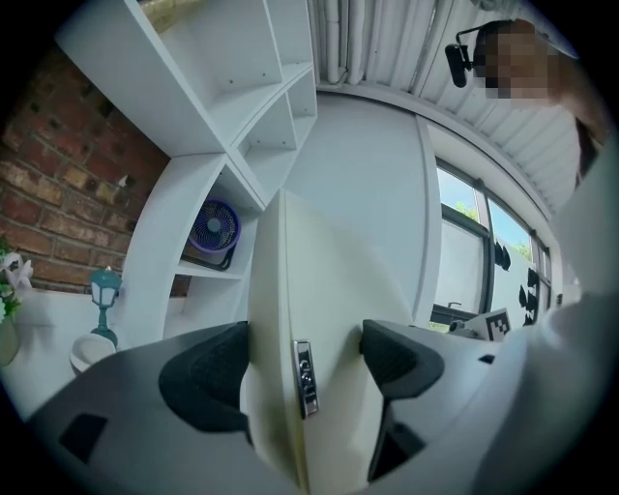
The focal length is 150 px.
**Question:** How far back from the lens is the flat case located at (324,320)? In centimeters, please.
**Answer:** The z-distance from the camera to the flat case located at (324,320) is 7.7 centimeters.

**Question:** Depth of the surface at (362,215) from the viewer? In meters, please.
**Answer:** From the viewpoint of this photo, the surface at (362,215) is 0.687 meters away.

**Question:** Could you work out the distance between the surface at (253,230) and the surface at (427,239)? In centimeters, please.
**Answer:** distance from the surface at (253,230) to the surface at (427,239) is roughly 81.6 centimeters

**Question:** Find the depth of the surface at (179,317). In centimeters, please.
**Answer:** From the viewpoint of this photo, the surface at (179,317) is 40.7 centimeters away.

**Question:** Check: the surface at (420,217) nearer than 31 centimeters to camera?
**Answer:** Nope.

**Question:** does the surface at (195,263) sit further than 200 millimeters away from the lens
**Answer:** Yep.

